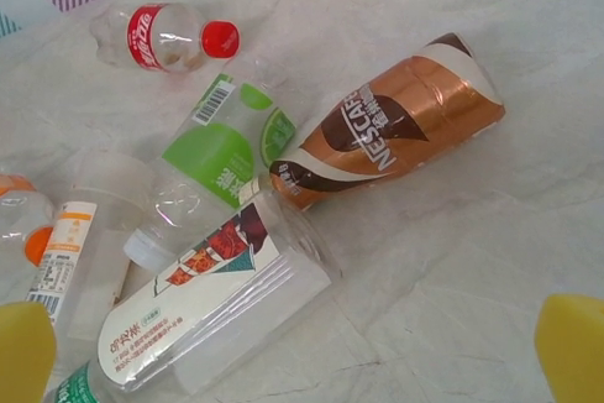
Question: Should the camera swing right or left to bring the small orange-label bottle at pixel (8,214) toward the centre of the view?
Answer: left

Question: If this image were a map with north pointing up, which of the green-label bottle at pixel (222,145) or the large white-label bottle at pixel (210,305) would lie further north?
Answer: the green-label bottle

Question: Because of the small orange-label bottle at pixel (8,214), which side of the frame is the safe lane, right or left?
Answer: right

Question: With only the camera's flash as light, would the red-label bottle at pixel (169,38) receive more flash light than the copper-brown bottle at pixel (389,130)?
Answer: no

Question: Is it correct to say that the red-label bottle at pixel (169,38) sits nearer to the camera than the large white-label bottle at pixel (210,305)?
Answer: no

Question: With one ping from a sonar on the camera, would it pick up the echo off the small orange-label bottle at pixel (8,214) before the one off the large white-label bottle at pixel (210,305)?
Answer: no

